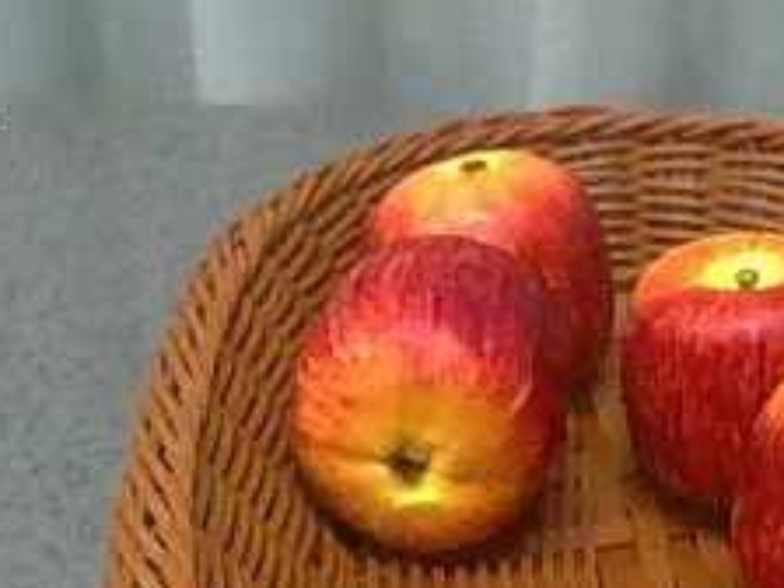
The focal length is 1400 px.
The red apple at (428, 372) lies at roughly thirty-one centimetres from the camera.
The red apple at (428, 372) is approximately six centimetres in width.
